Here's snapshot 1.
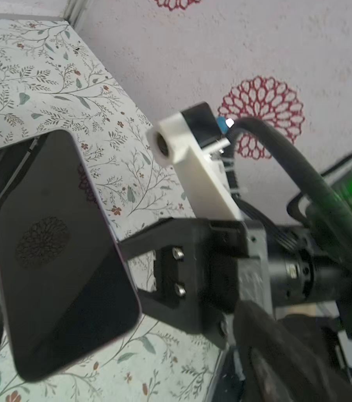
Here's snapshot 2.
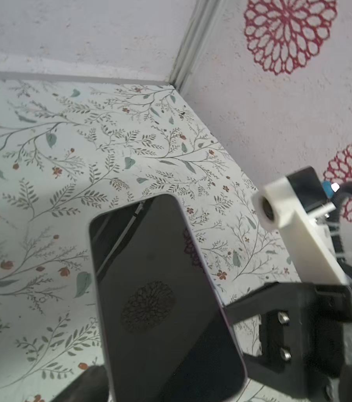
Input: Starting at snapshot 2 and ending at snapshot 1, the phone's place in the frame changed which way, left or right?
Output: left
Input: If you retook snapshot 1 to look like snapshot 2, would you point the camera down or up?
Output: up
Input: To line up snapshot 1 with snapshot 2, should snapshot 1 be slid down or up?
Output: down
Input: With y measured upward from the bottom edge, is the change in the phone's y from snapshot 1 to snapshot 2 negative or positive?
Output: negative
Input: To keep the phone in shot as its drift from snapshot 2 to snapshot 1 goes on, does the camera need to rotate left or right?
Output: left
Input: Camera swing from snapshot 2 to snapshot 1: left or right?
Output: right
